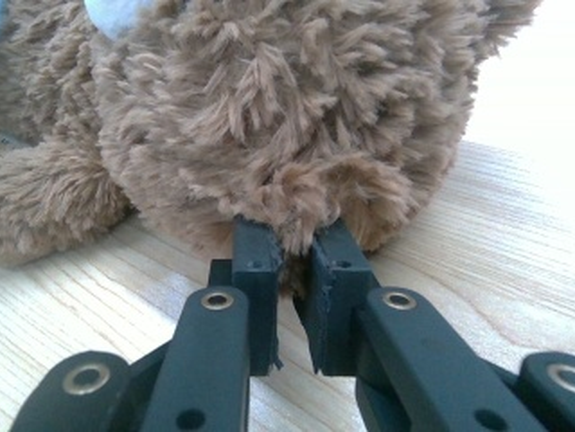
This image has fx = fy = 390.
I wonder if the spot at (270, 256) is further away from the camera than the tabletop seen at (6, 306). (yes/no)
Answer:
No.
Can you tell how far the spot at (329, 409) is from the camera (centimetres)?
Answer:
11.3cm.
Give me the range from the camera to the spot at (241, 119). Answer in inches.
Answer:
3.3in.
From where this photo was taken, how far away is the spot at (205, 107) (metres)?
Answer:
0.086m.
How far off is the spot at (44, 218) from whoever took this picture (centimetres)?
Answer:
15.0cm.
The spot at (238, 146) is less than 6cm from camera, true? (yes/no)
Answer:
No.
